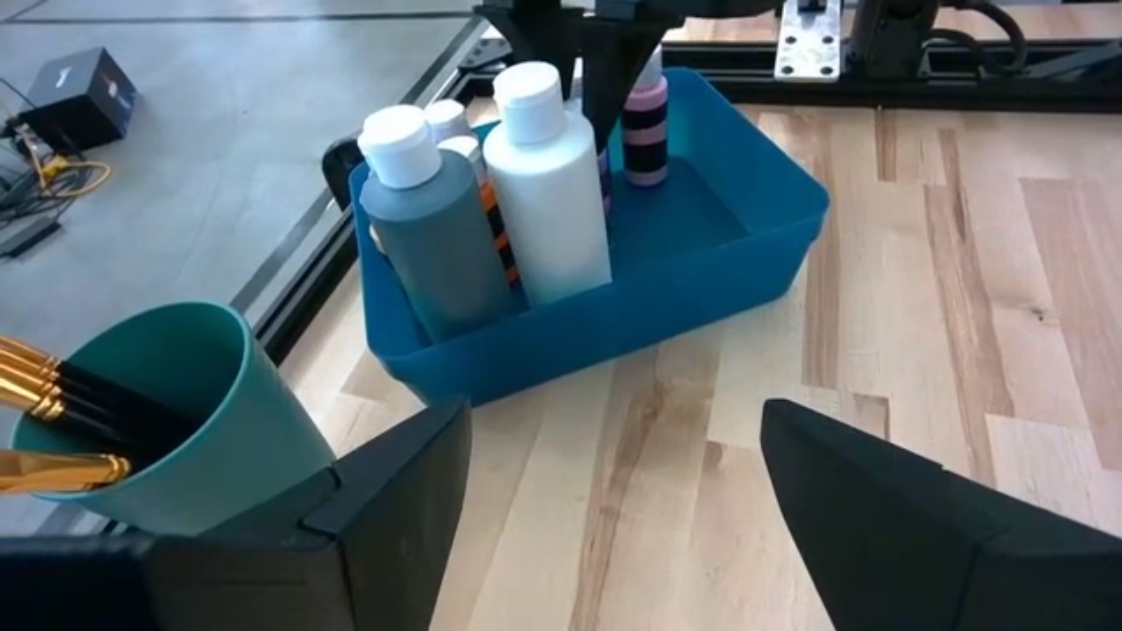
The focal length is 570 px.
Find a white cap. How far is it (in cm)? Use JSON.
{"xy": [395, 141], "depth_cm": 21.4}
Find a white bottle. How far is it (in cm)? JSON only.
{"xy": [539, 146], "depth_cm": 23.8}
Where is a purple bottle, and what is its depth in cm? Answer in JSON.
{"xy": [644, 111], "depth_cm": 38.0}
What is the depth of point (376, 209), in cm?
23.1
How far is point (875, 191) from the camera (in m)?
0.392
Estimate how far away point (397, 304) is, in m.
0.338
